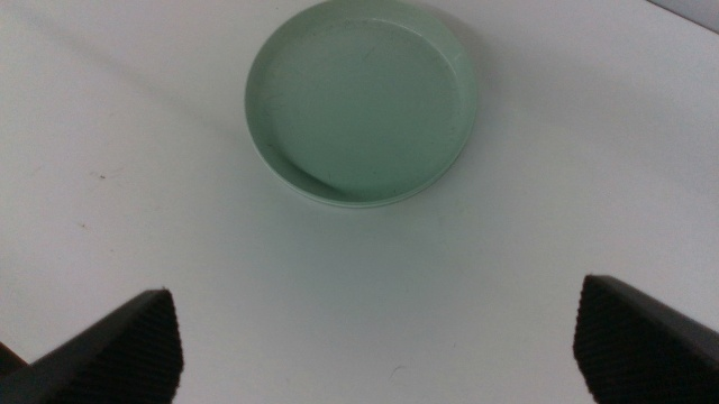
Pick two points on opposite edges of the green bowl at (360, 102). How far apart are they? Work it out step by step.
Physical size ≈ 18.8 cm
Opposite edges: (244, 103), (475, 103)
Size in the image = 475 - 244 = 231 px
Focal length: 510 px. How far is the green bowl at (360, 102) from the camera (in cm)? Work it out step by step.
Depth = focal length × physical size / size in the image = 510 × 18.8 / 231 = 41.5 cm
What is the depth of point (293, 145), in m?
0.415
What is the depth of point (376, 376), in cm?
36.2
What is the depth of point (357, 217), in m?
0.400
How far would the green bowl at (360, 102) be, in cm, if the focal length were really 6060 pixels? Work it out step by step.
Depth = focal length × physical size / size in the image = 6060 × 18.8 / 231 = 493.2 cm
